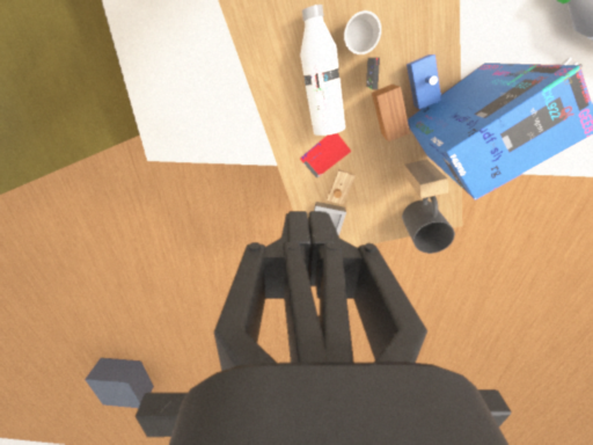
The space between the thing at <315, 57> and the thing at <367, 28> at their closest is 1.4 cm.
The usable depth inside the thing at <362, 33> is 3.7 cm.
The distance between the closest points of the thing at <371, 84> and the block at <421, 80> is 5.3 cm.
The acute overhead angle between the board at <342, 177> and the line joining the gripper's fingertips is 75 degrees.
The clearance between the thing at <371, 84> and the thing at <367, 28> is 0.9 cm.
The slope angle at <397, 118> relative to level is 0 degrees.
